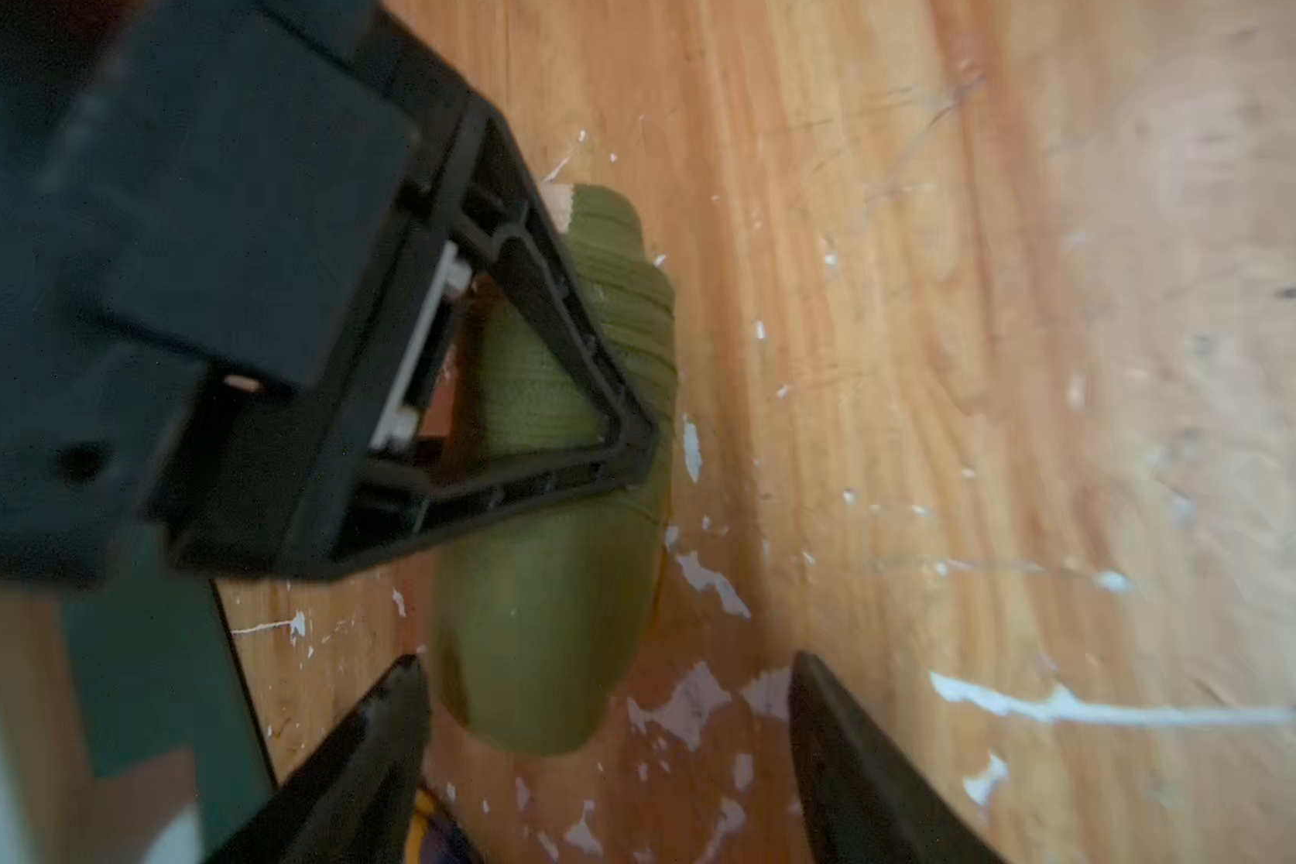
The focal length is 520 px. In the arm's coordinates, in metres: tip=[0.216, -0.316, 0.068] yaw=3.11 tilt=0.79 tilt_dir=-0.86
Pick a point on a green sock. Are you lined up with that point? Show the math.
Green sock: at (553, 580)
Spot straight below the gripper: (706, 604)
Offset right in the image ≈ -0.013 m
Offset up in the image ≈ 0.015 m
Image right, in the arm's axes = (cos(yaw), sin(yaw)) = (cos(3.11), sin(3.11)) = (-1.000, 0.032)
Image up, in the arm's axes = (-sin(yaw), cos(yaw)) = (-0.032, -1.000)
Move = offset right * image right + offset up * image up = -0.013 * (-1.000, 0.032) + 0.015 * (-0.032, -1.000) = (0.013, -0.015) m
Target = tip + move = (0.216, -0.316) + (0.013, -0.015) = (0.229, -0.331) m
Distance to move = sqrt(0.013^2 + (-0.015)^2) = 0.01985 m
Lined up (within 0.02 m)? 0.01985 < 0.02, so yes
